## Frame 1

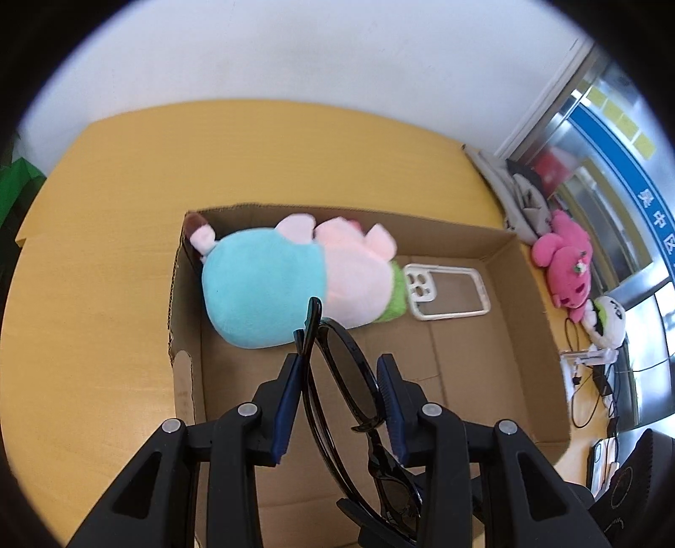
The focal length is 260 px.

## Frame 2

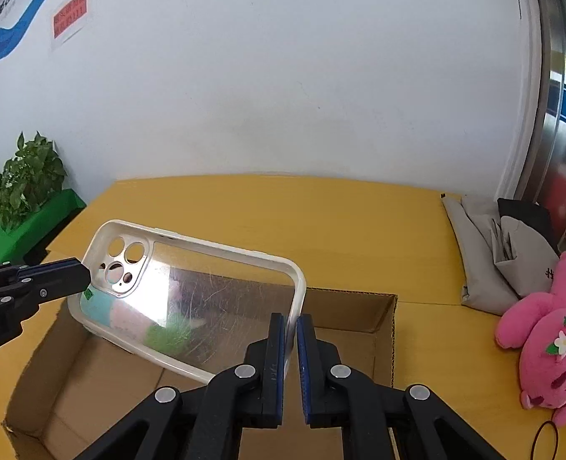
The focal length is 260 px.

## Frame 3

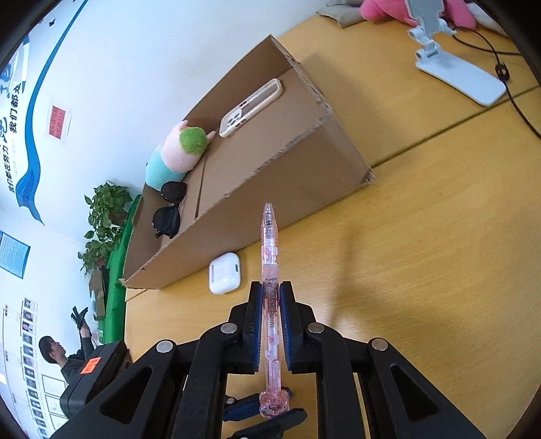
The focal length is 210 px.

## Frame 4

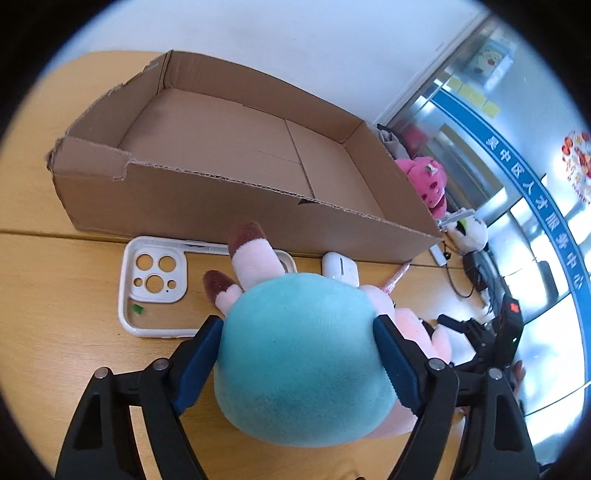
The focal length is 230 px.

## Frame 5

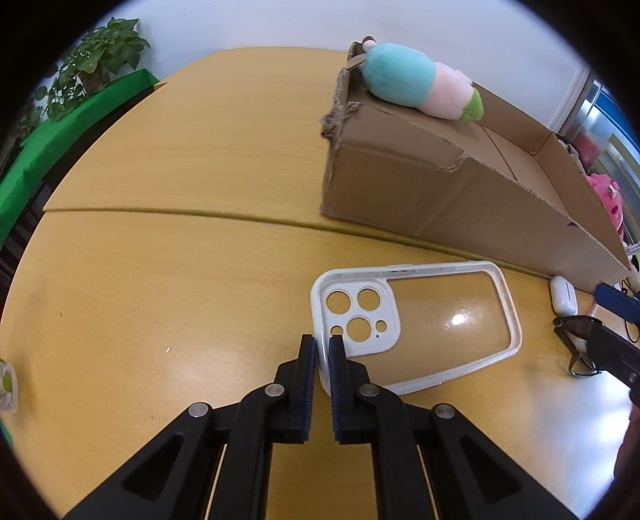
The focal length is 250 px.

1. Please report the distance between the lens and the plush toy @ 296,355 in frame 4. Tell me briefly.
Maybe 0.086m.
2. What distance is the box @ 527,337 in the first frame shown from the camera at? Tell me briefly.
Around 0.316m.
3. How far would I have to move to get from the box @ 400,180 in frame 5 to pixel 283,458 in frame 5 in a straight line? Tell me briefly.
Close to 0.156m.
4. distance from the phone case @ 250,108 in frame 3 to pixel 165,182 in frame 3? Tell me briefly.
~0.246m
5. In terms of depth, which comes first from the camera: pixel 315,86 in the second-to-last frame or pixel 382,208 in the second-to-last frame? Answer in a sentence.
Pixel 382,208 in the second-to-last frame is the nearer one.
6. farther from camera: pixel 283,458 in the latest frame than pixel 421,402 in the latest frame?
nope
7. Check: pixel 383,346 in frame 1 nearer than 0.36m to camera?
yep
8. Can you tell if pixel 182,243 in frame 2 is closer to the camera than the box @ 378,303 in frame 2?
yep
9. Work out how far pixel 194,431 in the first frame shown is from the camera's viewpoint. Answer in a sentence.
It's about 0.067m away.
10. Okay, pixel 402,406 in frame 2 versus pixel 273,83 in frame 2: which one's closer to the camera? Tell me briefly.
Closer: pixel 402,406 in frame 2
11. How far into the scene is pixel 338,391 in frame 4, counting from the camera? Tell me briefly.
Estimated at 0.083m.
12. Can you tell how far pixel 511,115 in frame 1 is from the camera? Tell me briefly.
About 0.564m.
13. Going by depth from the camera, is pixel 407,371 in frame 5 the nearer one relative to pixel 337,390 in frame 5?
nope
